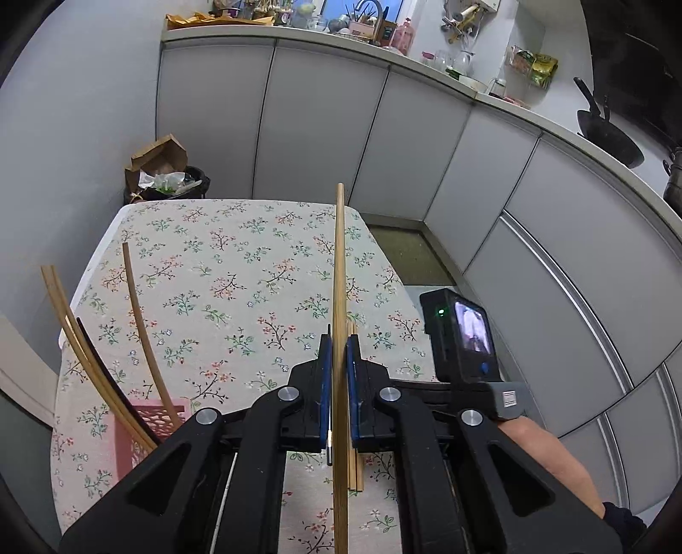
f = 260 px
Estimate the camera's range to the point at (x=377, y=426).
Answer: It's roughly 6.7 centimeters from the lens.
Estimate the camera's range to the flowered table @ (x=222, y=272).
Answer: It's roughly 39.4 centimeters from the lens.
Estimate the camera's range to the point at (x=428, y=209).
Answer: It's roughly 119.8 centimeters from the lens.
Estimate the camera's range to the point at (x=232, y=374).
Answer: It's roughly 28.7 centimeters from the lens.
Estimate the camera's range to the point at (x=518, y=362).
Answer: It's roughly 69.8 centimeters from the lens.
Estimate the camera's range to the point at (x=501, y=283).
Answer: It's roughly 79.2 centimeters from the lens.
